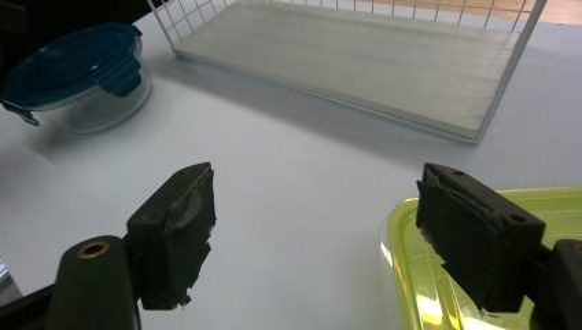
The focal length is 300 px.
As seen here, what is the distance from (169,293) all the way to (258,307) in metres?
0.144

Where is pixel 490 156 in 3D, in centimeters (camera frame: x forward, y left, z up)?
(23.4, -15.9, 0.8)

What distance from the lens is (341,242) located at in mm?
214

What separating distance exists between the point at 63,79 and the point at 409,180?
347 mm

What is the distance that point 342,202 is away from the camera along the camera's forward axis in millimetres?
234

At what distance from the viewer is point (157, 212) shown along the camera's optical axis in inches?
2.75

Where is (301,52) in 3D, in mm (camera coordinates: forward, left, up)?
(348, -14, 132)

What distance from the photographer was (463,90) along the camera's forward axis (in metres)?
0.266

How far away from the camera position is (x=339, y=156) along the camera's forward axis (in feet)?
0.862

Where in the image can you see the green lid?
[417,275]

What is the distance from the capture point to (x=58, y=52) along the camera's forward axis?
0.339 metres

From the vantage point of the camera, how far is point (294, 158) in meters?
0.270

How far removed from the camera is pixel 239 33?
1.324ft

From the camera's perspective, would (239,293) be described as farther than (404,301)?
Yes

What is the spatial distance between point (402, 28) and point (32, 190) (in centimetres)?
43.8

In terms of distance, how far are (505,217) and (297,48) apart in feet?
1.077

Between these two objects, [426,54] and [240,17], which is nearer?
[426,54]
